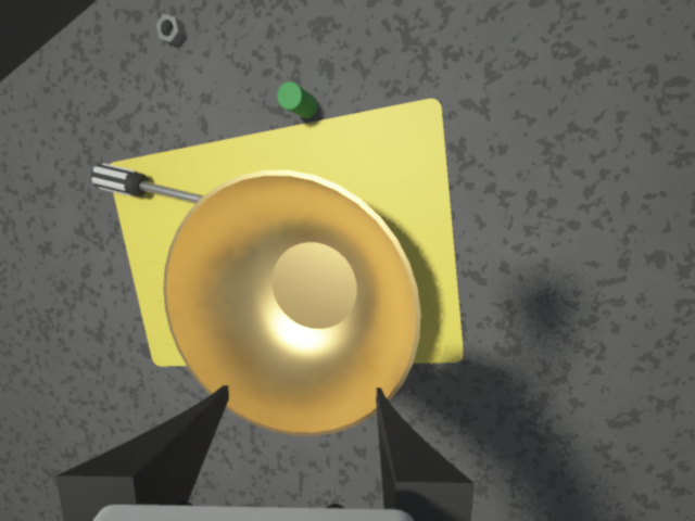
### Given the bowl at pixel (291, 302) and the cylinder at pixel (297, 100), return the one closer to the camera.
cylinder

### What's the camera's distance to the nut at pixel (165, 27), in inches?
12.4

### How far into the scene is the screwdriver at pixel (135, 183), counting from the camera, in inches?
13.1

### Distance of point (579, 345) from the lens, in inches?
11.2

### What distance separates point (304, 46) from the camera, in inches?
11.6

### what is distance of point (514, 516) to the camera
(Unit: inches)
12.8

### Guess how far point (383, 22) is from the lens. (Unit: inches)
10.9

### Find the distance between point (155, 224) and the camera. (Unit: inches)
14.1

